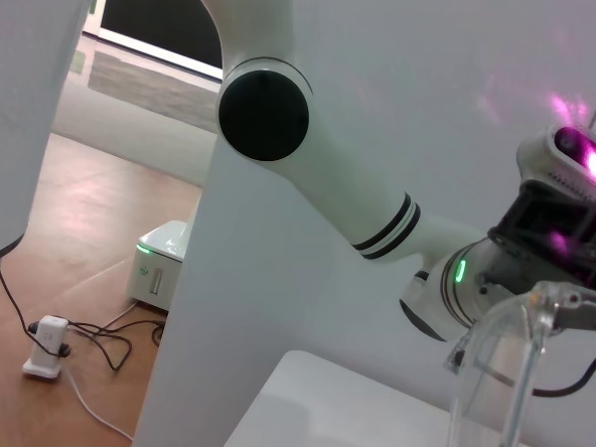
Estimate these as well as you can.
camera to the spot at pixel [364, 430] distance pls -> That's 0.65 metres.
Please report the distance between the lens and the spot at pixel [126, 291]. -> About 2.06 metres from the camera.
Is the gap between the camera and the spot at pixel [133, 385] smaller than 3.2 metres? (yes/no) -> yes
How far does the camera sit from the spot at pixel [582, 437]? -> Looks like 0.74 metres.
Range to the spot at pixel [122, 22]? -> The depth is 4.37 metres.
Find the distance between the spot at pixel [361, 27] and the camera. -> Roughly 0.68 metres.
